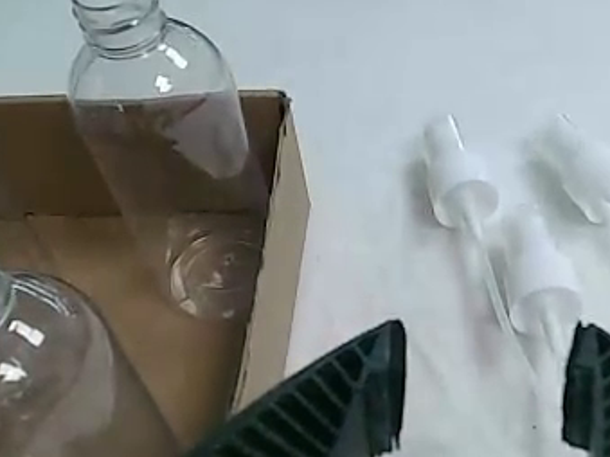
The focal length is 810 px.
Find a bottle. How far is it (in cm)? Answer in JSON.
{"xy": [153, 96], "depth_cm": 20.3}
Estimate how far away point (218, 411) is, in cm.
24.8
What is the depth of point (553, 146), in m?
0.308
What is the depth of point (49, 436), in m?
0.165
